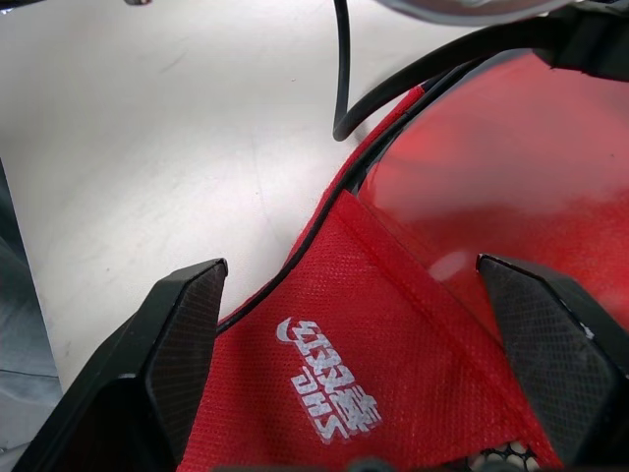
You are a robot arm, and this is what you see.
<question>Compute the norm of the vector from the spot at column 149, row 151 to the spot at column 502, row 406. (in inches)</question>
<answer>Around 7.6 in.</answer>
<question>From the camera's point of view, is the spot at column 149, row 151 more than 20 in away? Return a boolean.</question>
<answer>false</answer>
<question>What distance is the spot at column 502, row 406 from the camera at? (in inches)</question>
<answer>It's 3.5 in away.</answer>
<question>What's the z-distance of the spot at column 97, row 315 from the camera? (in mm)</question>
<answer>It's roughly 160 mm from the lens.</answer>
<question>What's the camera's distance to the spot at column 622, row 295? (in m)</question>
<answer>Looks like 0.099 m.</answer>
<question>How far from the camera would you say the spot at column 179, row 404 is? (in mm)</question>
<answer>About 70 mm.</answer>
